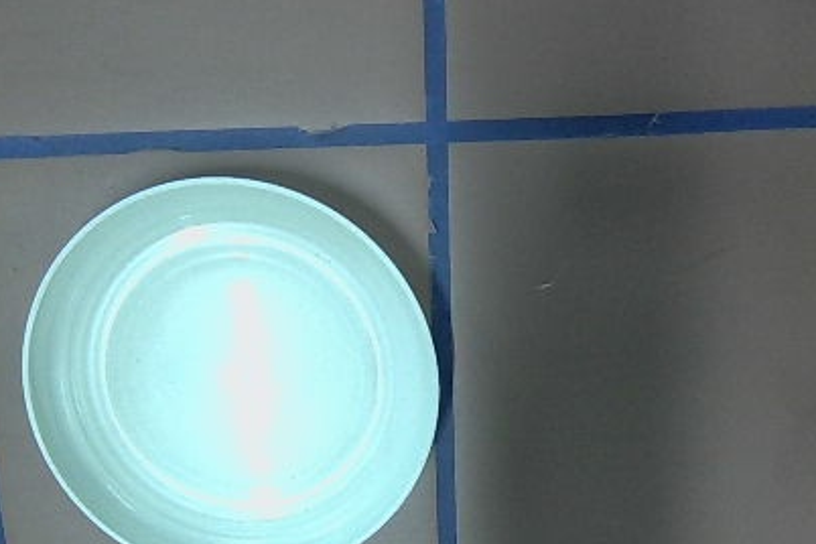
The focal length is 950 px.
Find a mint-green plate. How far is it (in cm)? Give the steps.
Pixel: (234, 374)
Edge pixels: (21, 379), (437, 379)
Apparent span = 437 - 21 = 416 px
Physical span ~ 19.9 cm
Depth = focal length * physical span / apparent span = 950 * 19.9 / 416 = 45.4 cm
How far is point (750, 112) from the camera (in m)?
0.43
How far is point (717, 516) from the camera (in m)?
0.49
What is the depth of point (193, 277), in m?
0.46
